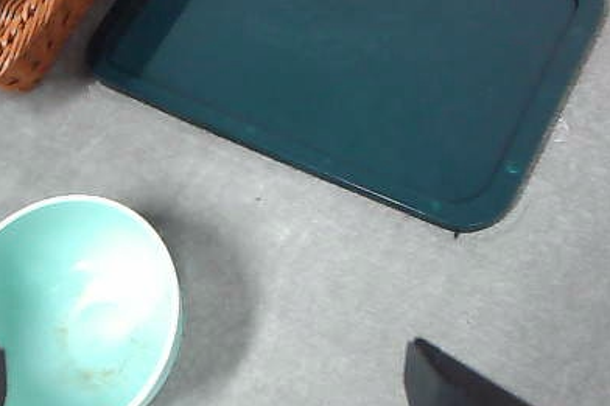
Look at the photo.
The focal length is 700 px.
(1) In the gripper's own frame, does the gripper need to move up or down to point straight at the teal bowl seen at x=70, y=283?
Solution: The gripper should go down.
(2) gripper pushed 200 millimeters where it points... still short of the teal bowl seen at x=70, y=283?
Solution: yes
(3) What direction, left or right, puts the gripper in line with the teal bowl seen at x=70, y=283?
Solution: Pretty sure it's left.
